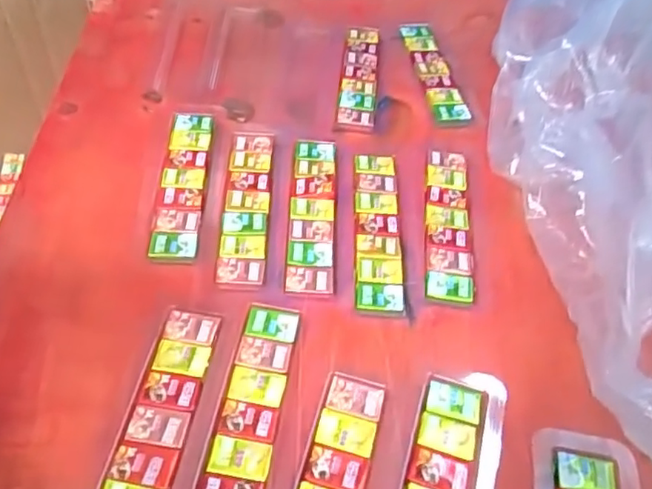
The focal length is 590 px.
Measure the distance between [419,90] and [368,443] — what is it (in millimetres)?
280

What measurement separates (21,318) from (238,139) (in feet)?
0.552

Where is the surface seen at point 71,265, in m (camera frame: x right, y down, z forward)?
(-0.138, 0.011, 0.317)

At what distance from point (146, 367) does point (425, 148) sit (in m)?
0.237

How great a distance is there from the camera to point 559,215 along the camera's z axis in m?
0.325

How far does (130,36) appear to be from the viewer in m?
0.477

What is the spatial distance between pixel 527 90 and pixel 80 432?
1.086 feet

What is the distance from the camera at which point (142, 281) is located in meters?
0.312

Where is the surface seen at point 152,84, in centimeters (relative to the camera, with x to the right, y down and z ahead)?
(-12.8, -11.8, 43.3)

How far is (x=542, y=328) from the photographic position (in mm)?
314

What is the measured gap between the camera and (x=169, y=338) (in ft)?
0.945

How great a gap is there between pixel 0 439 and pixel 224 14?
382 mm

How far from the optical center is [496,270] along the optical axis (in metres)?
0.340

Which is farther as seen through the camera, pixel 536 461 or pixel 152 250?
pixel 152 250

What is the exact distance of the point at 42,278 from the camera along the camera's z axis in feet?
1.026

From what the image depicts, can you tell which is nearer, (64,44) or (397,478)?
(397,478)

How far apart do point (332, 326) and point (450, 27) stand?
0.341m

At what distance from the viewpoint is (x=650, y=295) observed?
0.817 ft

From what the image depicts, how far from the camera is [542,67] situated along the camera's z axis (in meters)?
0.390

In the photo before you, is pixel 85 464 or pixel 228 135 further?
pixel 228 135

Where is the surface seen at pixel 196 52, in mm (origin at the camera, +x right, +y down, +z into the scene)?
(-104, -155, 474)

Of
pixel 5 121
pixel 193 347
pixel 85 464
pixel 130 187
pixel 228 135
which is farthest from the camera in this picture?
pixel 5 121

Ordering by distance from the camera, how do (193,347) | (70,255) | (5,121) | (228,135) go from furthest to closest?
(5,121)
(228,135)
(70,255)
(193,347)
